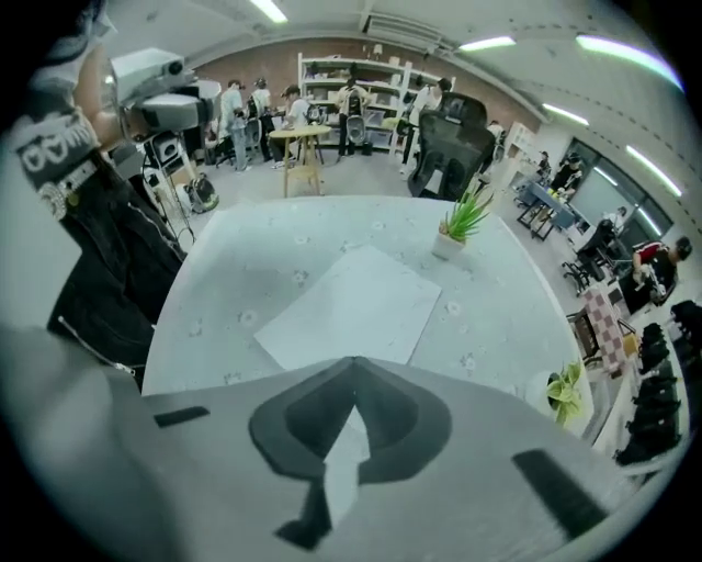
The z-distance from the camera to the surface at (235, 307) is 0.193 m.
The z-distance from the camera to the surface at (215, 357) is 0.153 m.
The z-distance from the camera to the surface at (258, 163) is 2.651 m.
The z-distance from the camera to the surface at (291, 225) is 0.295 m.
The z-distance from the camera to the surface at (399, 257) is 0.263 m.
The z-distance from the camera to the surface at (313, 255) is 0.254 m.
